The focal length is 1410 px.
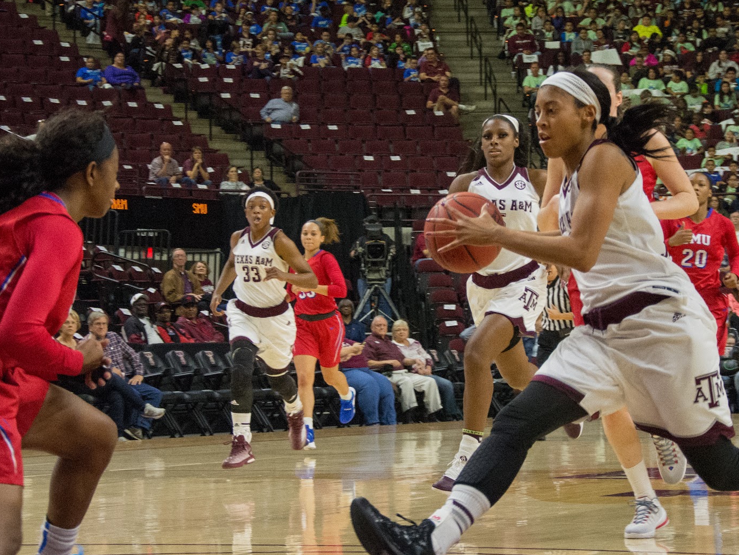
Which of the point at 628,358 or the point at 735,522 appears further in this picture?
the point at 735,522

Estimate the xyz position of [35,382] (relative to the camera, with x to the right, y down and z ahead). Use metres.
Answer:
(-0.88, 0.27, 3.66)

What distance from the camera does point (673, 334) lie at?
424cm

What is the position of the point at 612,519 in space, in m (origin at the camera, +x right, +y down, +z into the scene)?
(1.07, 1.06, 6.26)

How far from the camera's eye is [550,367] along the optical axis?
167 inches

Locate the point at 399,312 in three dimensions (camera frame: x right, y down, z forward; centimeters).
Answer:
(37, 44, 1774)

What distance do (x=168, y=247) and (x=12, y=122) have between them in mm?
3608

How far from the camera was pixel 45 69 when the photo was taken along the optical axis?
2209 centimetres

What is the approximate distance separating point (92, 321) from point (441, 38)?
1672cm

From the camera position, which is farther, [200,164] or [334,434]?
[200,164]

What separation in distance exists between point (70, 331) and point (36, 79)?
10.3 meters

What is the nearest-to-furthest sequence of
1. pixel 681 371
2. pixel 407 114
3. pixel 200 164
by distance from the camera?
pixel 681 371
pixel 200 164
pixel 407 114

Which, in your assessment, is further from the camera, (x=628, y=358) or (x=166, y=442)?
(x=166, y=442)

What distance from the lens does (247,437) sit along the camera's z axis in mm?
9608

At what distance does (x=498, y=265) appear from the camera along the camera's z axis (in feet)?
25.5

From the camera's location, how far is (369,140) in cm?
2261

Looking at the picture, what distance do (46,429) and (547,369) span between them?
1481 millimetres

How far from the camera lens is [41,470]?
9.86 m

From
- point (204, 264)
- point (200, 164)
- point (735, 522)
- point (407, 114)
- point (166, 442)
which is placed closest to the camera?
point (735, 522)

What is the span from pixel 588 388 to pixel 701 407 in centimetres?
34

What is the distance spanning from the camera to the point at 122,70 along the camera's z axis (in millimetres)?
22787

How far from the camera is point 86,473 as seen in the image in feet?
12.6

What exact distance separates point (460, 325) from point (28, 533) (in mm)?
12322
